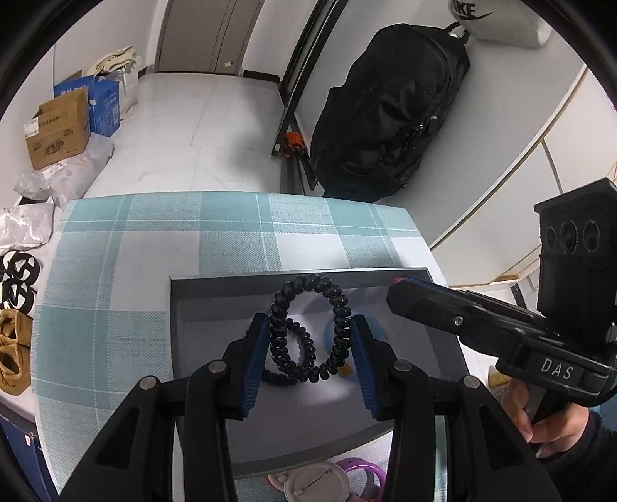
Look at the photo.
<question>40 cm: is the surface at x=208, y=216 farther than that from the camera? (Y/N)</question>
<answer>N</answer>
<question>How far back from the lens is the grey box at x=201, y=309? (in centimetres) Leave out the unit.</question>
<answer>13.4</answer>
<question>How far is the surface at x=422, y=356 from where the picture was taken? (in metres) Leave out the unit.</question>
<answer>0.167</answer>
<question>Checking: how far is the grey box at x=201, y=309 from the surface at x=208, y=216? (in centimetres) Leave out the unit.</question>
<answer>10.3</answer>
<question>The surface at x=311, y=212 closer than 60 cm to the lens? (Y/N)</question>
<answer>Y</answer>
